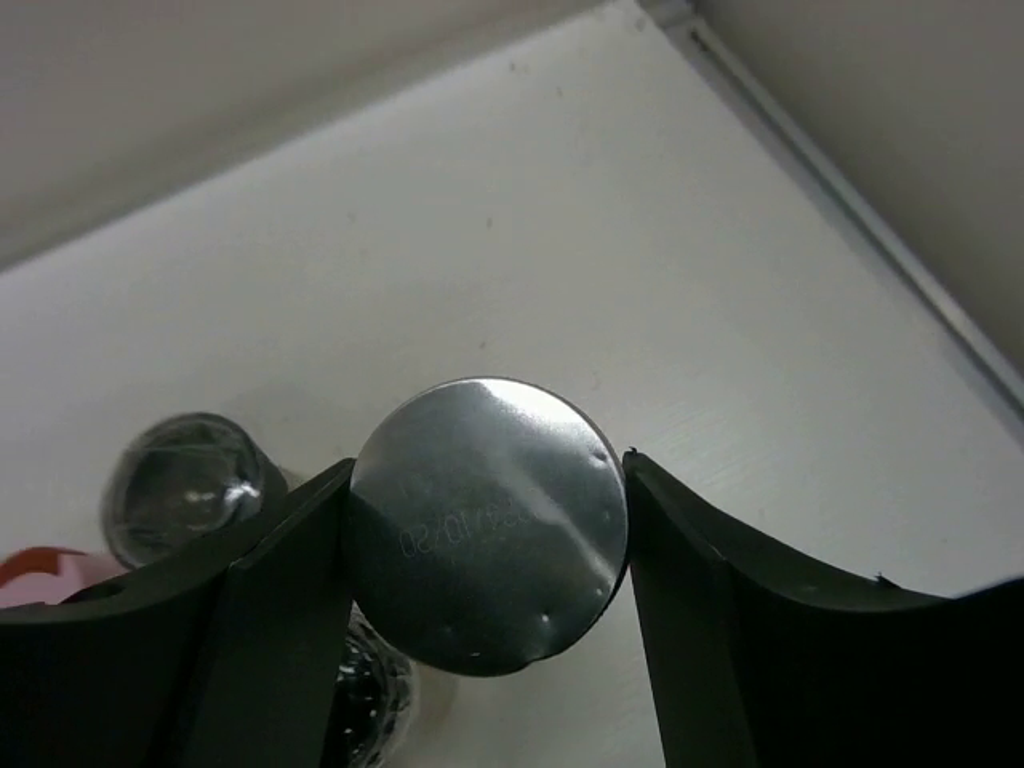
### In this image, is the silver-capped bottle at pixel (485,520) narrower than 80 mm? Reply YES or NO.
YES

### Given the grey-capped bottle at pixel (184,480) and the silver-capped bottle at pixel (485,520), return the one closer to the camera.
the silver-capped bottle

